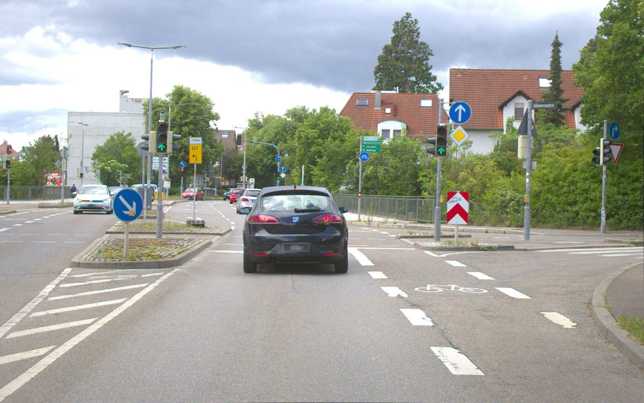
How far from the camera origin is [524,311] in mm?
13725

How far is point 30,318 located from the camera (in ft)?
41.2

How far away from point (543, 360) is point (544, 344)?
3.28 feet

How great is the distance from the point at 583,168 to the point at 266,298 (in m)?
28.8

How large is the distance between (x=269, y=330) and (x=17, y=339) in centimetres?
244

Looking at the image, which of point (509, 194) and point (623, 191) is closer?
point (623, 191)

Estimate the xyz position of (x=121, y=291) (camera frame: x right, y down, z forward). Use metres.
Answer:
(-2.70, 1.27, 15.69)

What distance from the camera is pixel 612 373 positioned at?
9.33 metres

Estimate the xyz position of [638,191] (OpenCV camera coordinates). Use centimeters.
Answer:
(1080, -20, 3893)

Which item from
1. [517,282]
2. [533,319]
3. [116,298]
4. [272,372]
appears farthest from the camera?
[517,282]

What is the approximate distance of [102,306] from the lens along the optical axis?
1388 centimetres

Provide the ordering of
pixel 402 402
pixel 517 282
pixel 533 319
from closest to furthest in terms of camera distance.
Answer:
pixel 402 402, pixel 533 319, pixel 517 282

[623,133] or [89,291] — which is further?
[623,133]

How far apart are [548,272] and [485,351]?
397 inches

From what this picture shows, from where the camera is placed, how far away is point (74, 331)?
1151cm

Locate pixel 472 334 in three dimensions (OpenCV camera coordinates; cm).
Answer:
(152, 135, 1143)

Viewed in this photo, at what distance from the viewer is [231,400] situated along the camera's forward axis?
799cm

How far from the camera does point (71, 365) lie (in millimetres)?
9259

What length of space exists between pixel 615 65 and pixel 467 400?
3184 centimetres

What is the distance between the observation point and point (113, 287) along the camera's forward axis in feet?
53.5

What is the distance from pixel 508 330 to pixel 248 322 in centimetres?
275

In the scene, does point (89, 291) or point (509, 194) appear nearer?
point (89, 291)

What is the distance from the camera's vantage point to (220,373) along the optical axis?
9077 millimetres
